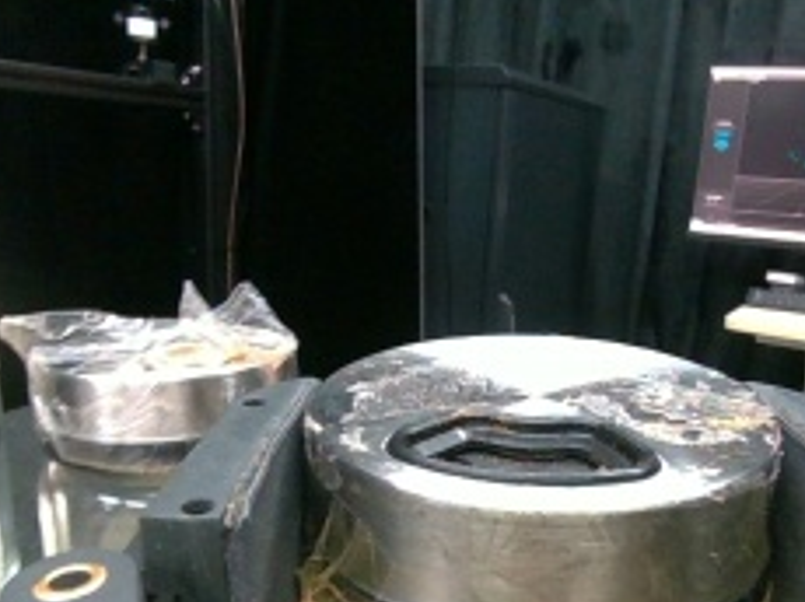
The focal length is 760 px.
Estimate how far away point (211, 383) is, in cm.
15.2
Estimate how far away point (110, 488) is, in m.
0.15
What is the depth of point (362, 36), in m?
1.36
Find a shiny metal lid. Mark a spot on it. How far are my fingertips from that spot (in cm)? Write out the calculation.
Where the fingertips would meet: at (520, 426), depth ≈ 11.2 cm
Shiny metal lid: at (537, 418), depth ≈ 8.5 cm
Forward = object depth − fingertip depth = 8.5 − 11.2 = -2.7 cm
Right of the fingertips ≈ 0.0 cm
Down from the fingertips ≈ -0.2 cm
Total distance = √(forward² + right² + down²) = √((-2.7)² + 0.0² + (-0.2)²) = 2.7 cm
